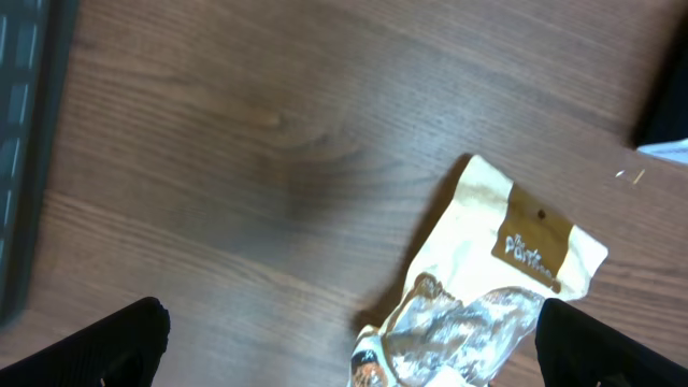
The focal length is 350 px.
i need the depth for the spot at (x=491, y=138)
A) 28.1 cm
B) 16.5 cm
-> A)
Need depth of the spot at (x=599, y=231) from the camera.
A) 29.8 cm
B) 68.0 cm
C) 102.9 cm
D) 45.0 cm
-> A)
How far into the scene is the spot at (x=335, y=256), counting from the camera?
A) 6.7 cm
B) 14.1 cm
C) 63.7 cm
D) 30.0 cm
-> D)
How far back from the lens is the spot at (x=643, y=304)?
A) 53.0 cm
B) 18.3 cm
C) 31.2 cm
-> C)
